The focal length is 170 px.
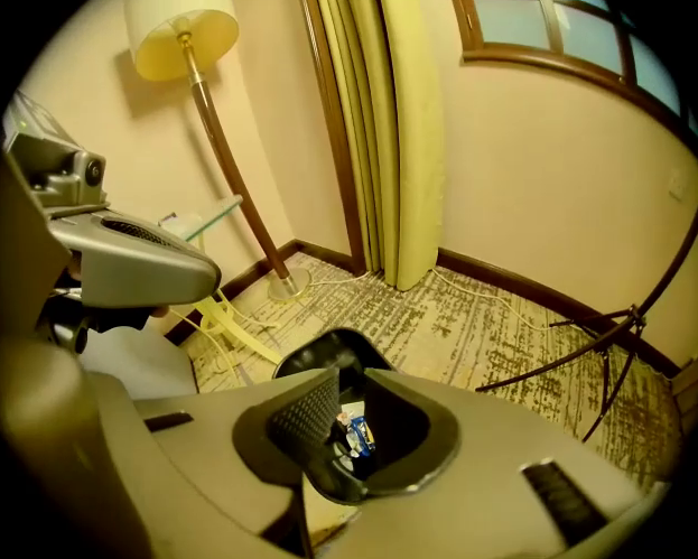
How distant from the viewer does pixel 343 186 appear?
0.619 meters

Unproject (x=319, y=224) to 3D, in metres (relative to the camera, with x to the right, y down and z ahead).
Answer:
(-0.160, -0.303, 0.901)

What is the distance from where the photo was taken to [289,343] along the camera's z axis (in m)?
0.683

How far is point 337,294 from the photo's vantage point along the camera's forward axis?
2.768 ft

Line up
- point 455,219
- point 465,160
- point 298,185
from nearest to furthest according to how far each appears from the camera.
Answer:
point 465,160
point 455,219
point 298,185

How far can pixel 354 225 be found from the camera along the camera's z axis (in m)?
0.738

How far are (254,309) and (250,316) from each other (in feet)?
0.154

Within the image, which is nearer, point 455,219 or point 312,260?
point 455,219

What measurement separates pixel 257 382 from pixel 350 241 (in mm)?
729

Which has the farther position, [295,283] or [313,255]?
[313,255]

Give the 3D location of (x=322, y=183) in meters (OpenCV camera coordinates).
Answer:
(-0.120, -0.432, 0.694)

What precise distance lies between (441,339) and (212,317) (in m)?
0.797

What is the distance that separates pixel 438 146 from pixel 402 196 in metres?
0.225

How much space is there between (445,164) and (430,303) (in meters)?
0.593

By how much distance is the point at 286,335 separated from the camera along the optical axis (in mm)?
715

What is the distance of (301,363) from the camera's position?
1.079 feet

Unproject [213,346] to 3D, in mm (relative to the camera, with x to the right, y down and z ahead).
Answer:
(-697, 342, 696)

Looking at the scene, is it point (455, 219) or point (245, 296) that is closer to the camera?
point (455, 219)

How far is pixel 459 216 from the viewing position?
2.125ft

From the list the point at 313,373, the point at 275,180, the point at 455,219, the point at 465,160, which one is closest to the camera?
the point at 313,373

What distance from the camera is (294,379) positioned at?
0.081 m

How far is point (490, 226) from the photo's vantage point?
0.580 metres

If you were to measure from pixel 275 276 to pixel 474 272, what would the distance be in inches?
45.54
